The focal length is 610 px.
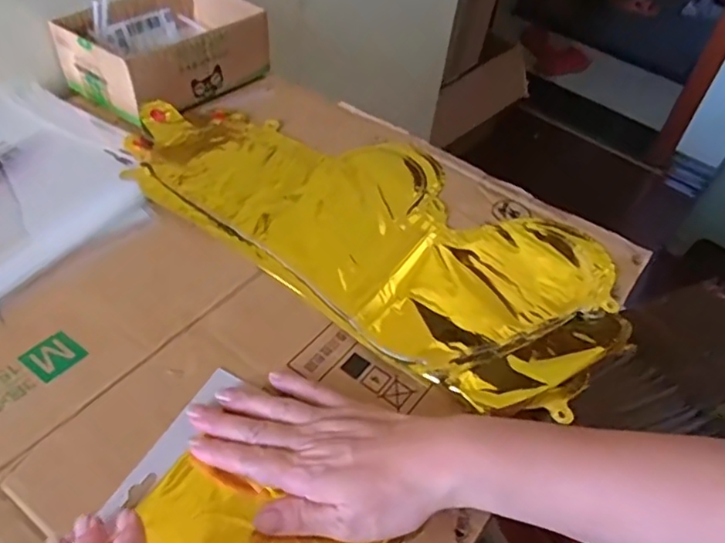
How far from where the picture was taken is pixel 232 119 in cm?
64.8

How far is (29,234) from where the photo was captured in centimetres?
50.6

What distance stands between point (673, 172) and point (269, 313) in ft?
6.86

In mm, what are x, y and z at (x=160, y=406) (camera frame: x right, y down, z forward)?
(-132, 89, 400)

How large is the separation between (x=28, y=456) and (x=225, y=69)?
446 mm

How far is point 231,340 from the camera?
0.45m

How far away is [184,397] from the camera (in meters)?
0.41

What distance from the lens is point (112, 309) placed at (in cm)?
44.8

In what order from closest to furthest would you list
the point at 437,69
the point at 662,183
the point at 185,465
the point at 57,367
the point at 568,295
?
1. the point at 185,465
2. the point at 57,367
3. the point at 568,295
4. the point at 437,69
5. the point at 662,183

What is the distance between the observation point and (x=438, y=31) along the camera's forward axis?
1376mm

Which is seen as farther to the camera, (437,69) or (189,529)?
(437,69)

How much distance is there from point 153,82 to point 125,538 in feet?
1.48

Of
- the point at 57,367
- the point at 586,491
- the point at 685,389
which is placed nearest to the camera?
the point at 586,491

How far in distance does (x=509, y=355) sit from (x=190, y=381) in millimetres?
230

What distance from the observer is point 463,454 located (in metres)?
0.34

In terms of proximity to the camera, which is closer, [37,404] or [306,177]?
[37,404]

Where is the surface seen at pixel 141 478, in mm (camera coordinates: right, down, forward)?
(-135, 127, 371)

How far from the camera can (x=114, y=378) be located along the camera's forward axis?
0.41 m

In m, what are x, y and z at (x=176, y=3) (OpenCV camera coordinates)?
(-0.220, -0.316, 0.738)

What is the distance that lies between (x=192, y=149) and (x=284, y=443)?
34.3 centimetres

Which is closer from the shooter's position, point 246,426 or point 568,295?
point 246,426

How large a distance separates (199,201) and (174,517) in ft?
0.94

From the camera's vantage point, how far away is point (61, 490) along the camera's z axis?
0.36 metres
